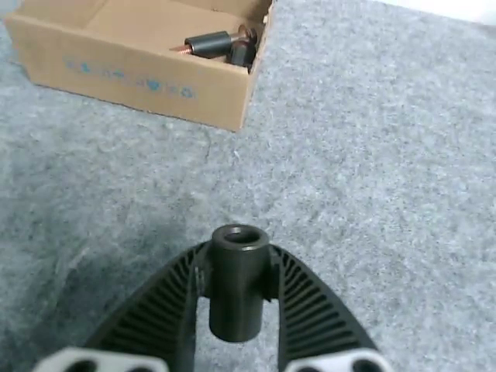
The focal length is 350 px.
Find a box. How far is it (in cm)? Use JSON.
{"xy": [102, 49], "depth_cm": 21.2}
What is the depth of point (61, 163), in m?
0.21
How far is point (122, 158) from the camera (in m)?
0.22
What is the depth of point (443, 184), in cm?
24.9
